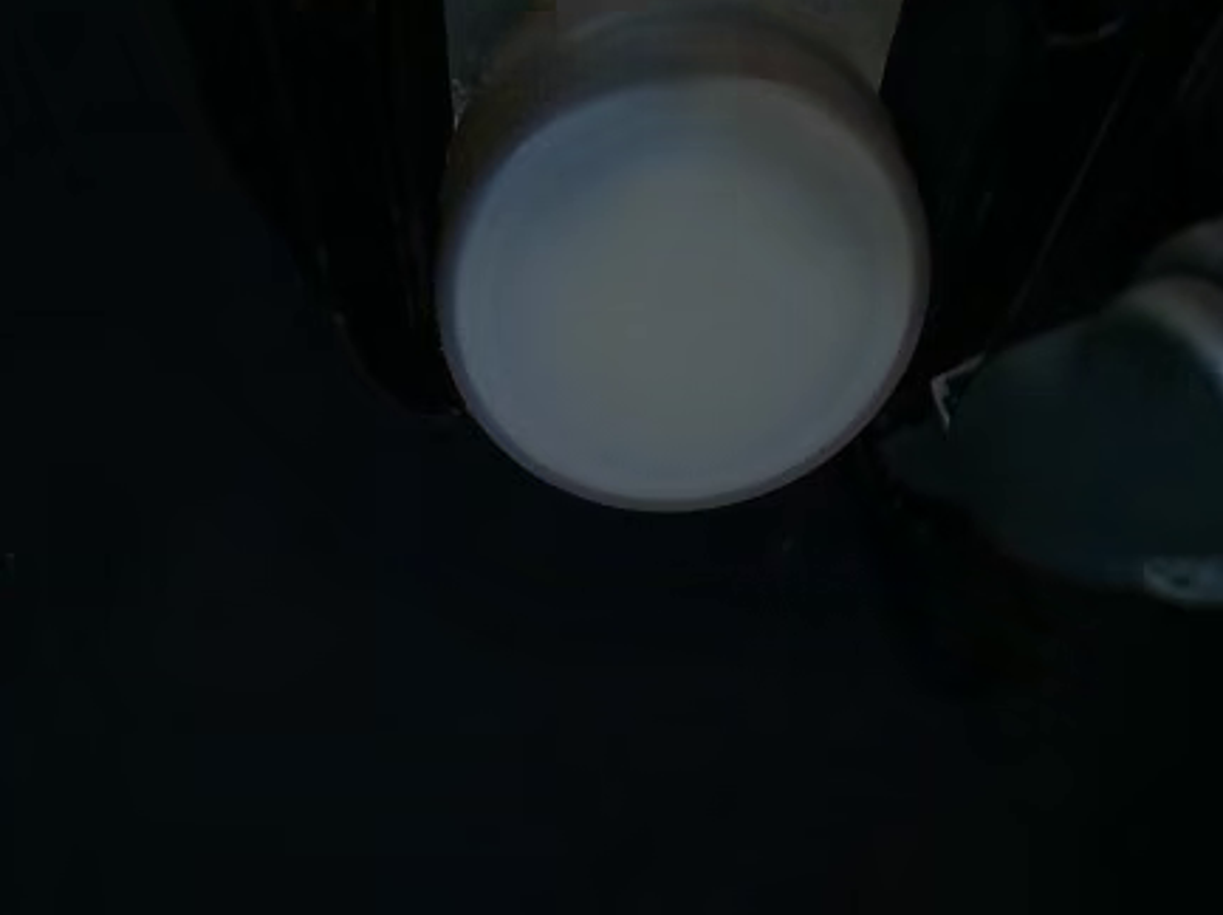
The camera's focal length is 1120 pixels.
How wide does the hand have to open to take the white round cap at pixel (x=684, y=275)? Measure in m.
Roughly 0.034 m.
